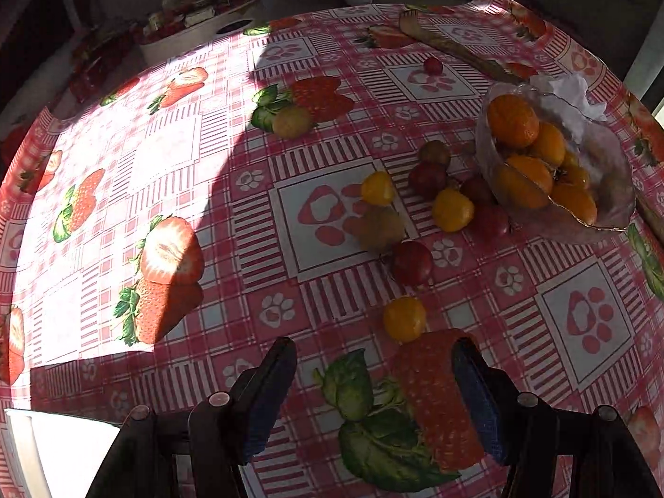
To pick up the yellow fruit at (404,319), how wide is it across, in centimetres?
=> That'd be about 2.0 cm.
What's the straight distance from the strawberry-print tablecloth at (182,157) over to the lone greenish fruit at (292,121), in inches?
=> I get 3.8 in.
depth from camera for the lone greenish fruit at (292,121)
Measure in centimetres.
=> That's 17.3 cm.
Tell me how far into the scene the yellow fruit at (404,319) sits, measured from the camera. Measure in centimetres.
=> 12.8 cm from the camera.
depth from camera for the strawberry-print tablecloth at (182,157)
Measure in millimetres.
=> It's about 182 mm away.
